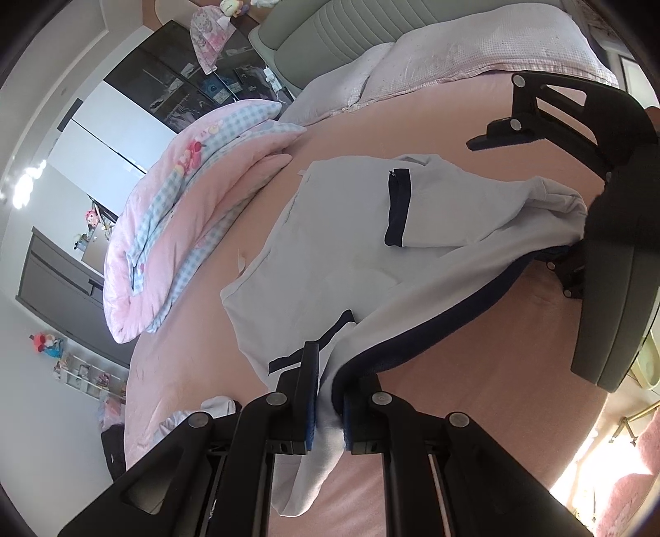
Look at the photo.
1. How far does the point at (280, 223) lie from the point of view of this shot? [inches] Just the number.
18.6
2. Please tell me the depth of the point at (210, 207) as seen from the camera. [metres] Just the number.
0.677
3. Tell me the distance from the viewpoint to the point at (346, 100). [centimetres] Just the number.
65.8
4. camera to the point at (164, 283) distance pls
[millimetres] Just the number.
704
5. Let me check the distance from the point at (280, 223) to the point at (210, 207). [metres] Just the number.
0.347
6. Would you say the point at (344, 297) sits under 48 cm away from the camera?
Yes
